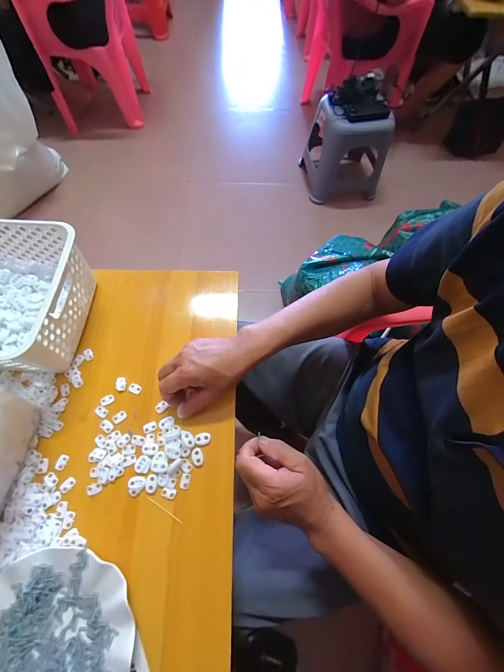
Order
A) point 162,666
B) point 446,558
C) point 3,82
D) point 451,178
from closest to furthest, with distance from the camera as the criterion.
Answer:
point 162,666 → point 446,558 → point 3,82 → point 451,178

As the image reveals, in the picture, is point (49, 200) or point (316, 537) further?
point (49, 200)

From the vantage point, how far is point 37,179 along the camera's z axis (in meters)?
1.212

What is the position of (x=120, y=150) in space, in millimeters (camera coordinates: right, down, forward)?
(-679, -955, 1470)

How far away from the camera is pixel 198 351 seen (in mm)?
374

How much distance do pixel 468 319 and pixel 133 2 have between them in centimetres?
266.4

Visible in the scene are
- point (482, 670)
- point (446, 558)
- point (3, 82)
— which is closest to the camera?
point (482, 670)

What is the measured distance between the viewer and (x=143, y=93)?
1536 mm

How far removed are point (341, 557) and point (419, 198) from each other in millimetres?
1630

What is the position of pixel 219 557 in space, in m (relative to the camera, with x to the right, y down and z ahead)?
(-0.044, 0.294, 0.379)

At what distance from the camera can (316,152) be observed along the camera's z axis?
135.8 centimetres

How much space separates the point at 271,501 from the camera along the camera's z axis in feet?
1.044

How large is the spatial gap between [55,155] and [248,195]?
2.834 feet

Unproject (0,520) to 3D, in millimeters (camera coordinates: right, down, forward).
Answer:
(-308, 227, 350)

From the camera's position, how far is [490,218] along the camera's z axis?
0.785ft

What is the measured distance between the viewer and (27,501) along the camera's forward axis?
0.358 meters

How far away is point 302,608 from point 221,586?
0.411 ft

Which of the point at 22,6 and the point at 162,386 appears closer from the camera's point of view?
the point at 162,386

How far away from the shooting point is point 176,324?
484 millimetres

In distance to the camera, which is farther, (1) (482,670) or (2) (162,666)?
(2) (162,666)

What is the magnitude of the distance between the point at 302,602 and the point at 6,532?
0.390 metres

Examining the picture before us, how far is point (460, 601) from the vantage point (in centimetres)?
30.4

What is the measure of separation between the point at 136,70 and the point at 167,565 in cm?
199.4
